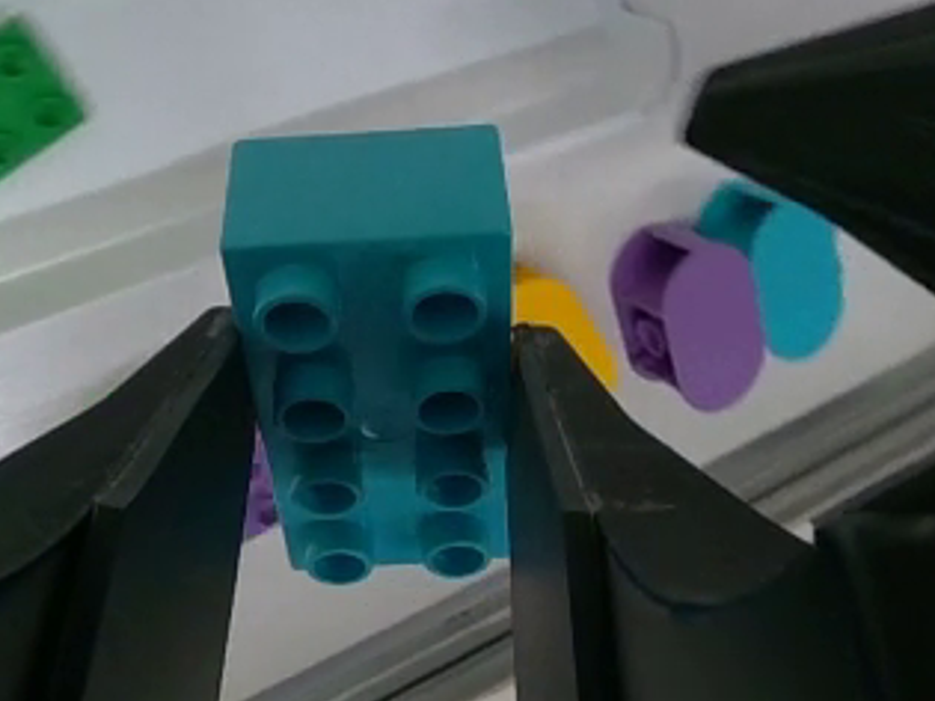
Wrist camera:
Question: After a 90-degree counterclockwise rotation of the image, is the teal lego at pixel (366, 248) positioned below or above the purple lego at pixel (684, 289)?
Answer: below

Question: If the teal lego at pixel (366, 248) is to end up where the purple lego at pixel (684, 289) is now, must it go right or left in the camera view?
Answer: right

Question: A gripper starting at the camera moves straight at a fixed speed. Which of the teal lego at pixel (366, 248) or the purple lego at pixel (684, 289) takes more time to reach?
Answer: the purple lego

Question: If the two objects were slid sideways until they lined up along the camera's line of sight, which would be blocked from view, the purple lego at pixel (684, 289) or the teal lego at pixel (366, 248)?
Answer: the purple lego

